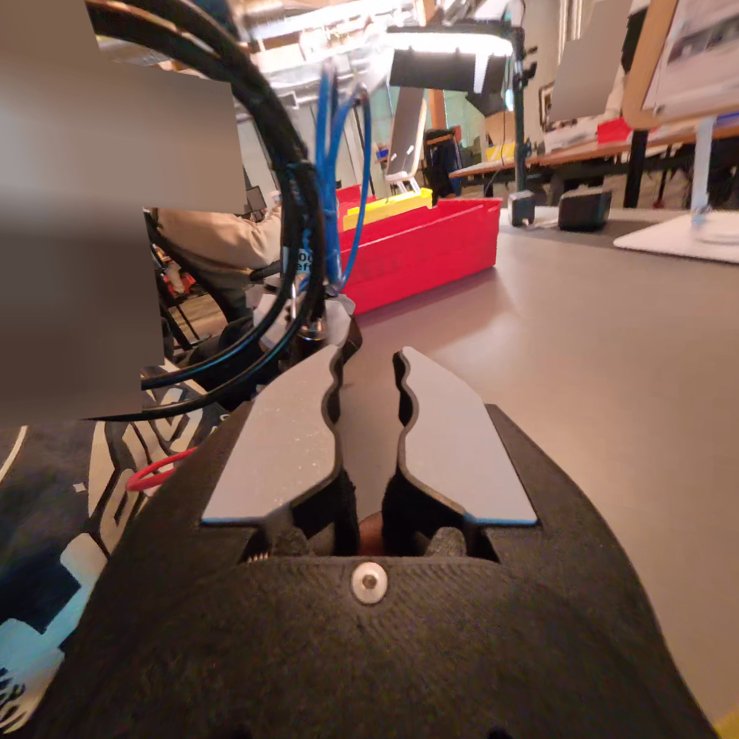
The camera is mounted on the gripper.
How far is the surface at (254, 352) from where the picture was taken?
=> roughly 33.6 cm
Let me know the depth of the surface at (196, 254).
=> roughly 101.1 cm
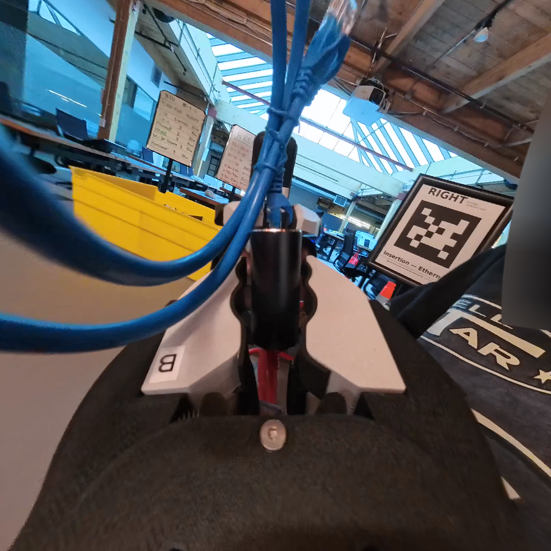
How far is the surface at (513, 430) from where the picture was taken?
=> roughly 14.7 cm
Let me know the depth of the surface at (429, 54).
=> roughly 302.7 cm
